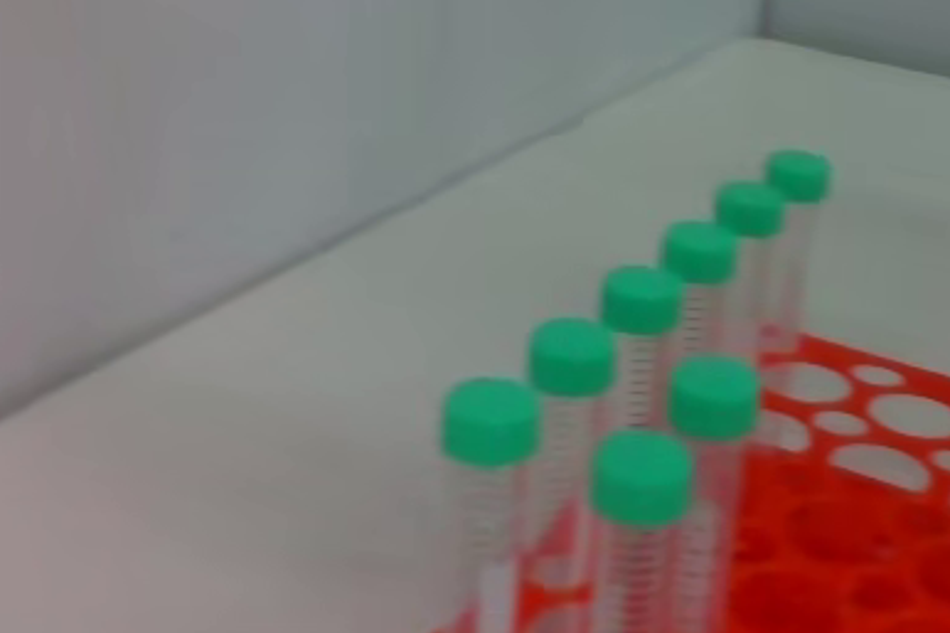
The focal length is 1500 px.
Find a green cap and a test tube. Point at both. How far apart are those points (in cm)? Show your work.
Green cap: at (643, 471), depth ~ 29.5 cm
Test tube: at (490, 415), depth ~ 31.1 cm
Difference in the image plane ~ 3.3 cm
Depth difference = 31.1 - 29.5 = 1.6 cm
Straight-line distance = sqrt(difference in the image plane**2 + depth difference**2) = sqrt(3.3**2 + 1.6**2) = 3.7 cm
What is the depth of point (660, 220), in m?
0.704
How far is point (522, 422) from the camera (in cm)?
31.1
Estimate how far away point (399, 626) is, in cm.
42.2
